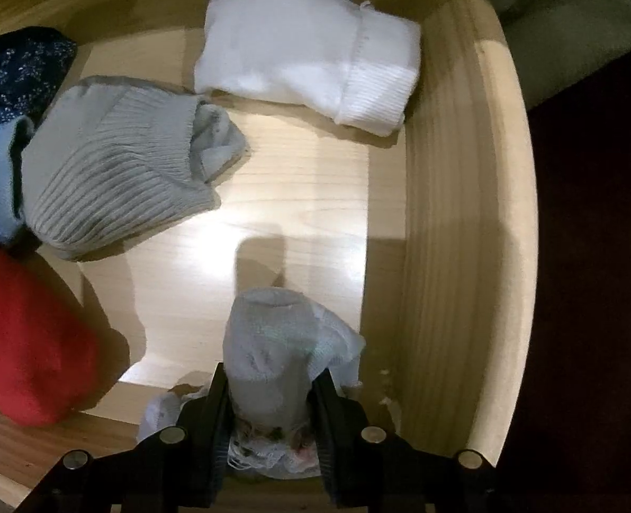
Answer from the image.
How far away does the white folded socks @ [305, 57] sit from the point where this was shot in centimeters? Round it.
about 13 cm
How far away does the point at [341, 439] sit from the point where this was shot in centimeters? Round it.
about 7 cm
How far away does the point at [153, 43] sit from the point where this was shot in centimeters? Round it.
about 14 cm
How far away does the point at [89, 102] sit from the point where this was shot in centimeters? Round it.
about 12 cm
How far away does the point at [12, 182] sit from the point where this was shot in centimeters? Round it.
about 11 cm
